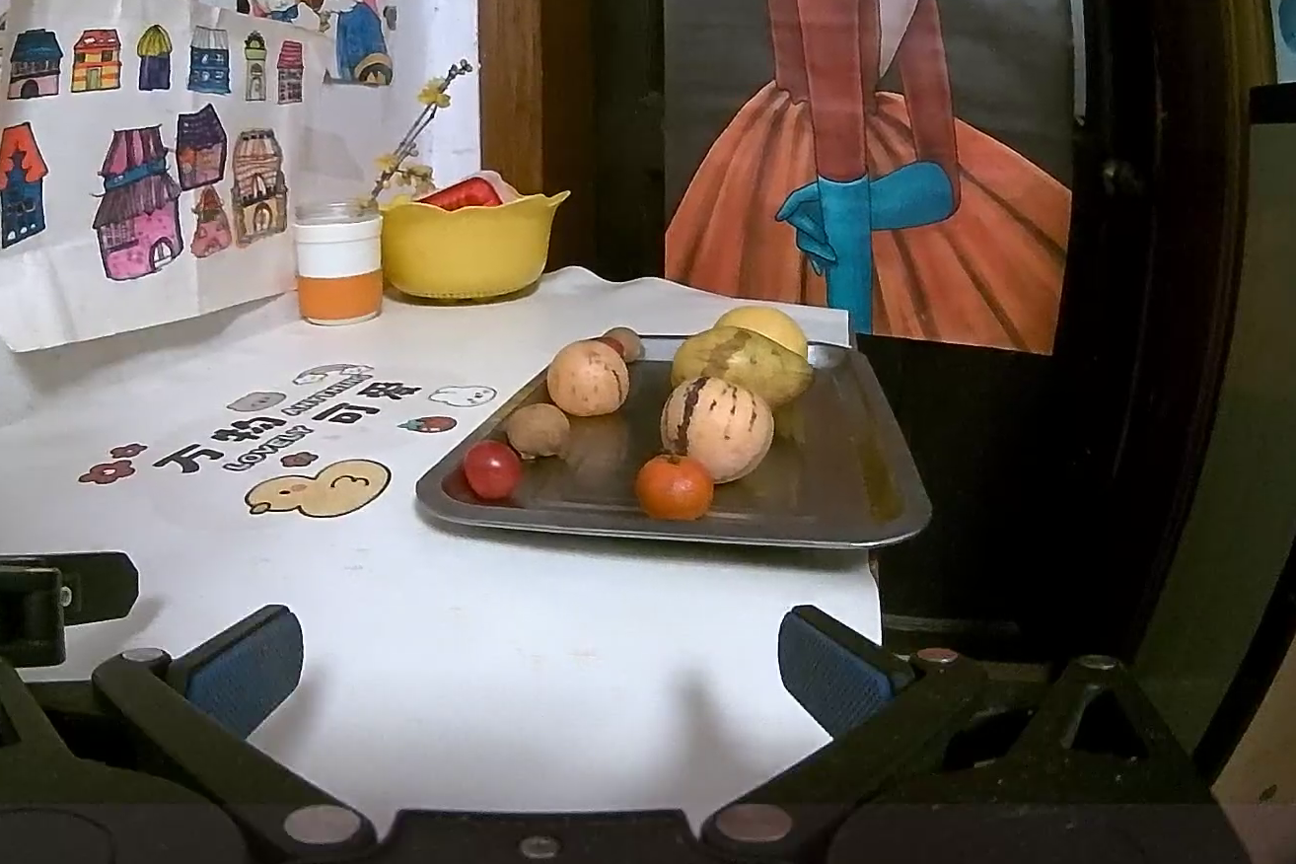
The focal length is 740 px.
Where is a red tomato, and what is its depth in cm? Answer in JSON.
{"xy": [493, 470], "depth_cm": 31.0}
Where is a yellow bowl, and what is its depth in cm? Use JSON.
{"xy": [468, 249], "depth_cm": 67.6}
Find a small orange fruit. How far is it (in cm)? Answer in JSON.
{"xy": [673, 485], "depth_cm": 27.6}
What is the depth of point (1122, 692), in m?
0.064
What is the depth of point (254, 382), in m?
0.491
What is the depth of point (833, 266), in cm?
95.8
